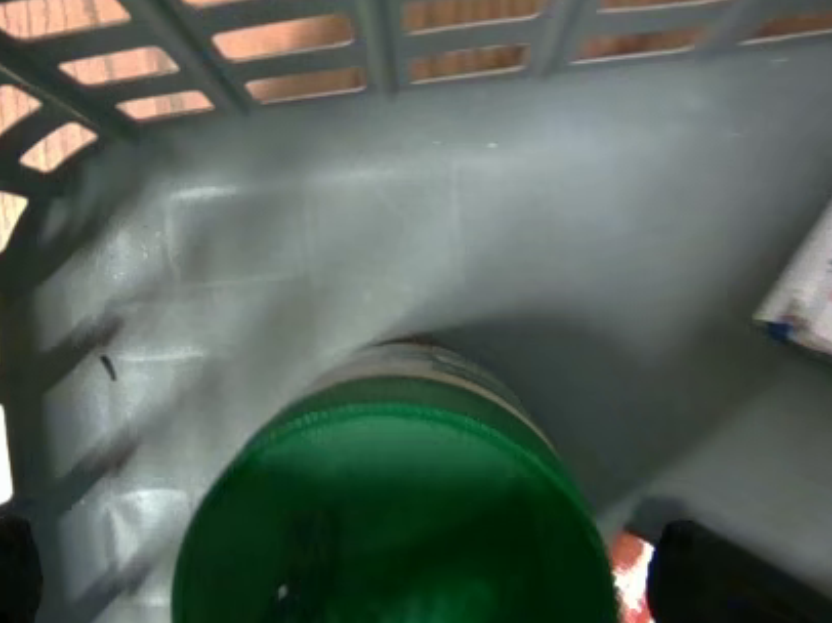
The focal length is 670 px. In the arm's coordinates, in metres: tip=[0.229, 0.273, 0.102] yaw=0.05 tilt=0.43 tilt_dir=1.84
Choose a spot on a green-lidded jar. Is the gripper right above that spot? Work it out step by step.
Green-lidded jar: at (396, 566)
Going straight down, the gripper lands at: (331, 557)
Gap right in the image: about 0.009 m
Gap up in the image: about 0.000 m
Image right, in the arm's axes = (cos(yaw), sin(yaw)) = (cos(0.05), sin(0.05)) = (0.999, 0.050)
Image up, in the arm's axes = (-sin(yaw), cos(yaw)) = (-0.050, 0.999)
Move = gap right * image right + gap up * image up = 0.009 * (0.999, 0.050) + 0.000 * (-0.050, 0.999) = (0.009, 0.000) m
Target = tip + move = (0.229, 0.273) + (0.009, 0.000) = (0.238, 0.273) m
Length of the move = sqrt(0.009^2 + 0.000^2) = 0.009 m
Lined up (within 0.02 m)? 0.009 < 0.02, so yes
